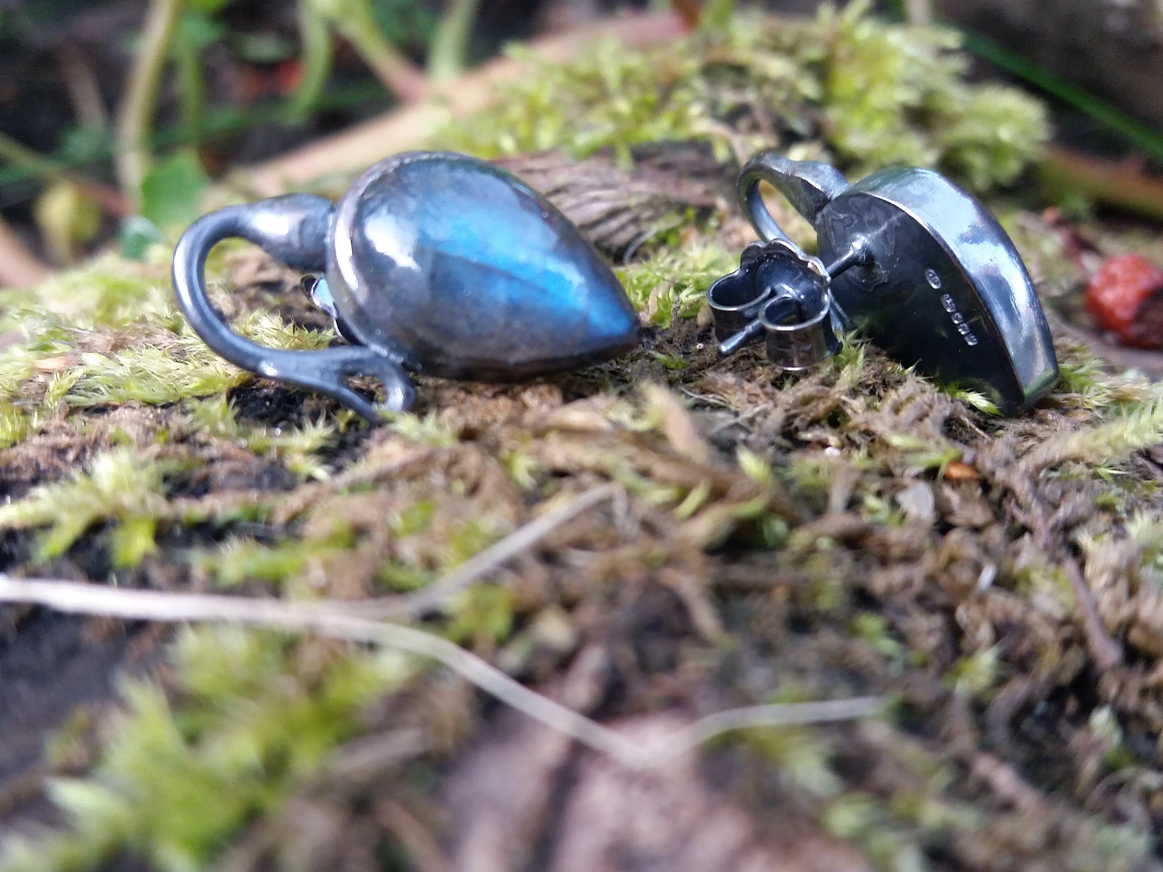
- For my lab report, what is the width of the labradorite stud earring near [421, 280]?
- 12 mm, roughly.
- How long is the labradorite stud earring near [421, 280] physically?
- I make the labradorite stud earring near [421, 280] about 22 mm.
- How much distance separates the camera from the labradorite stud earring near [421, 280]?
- I'd estimate 50 mm.
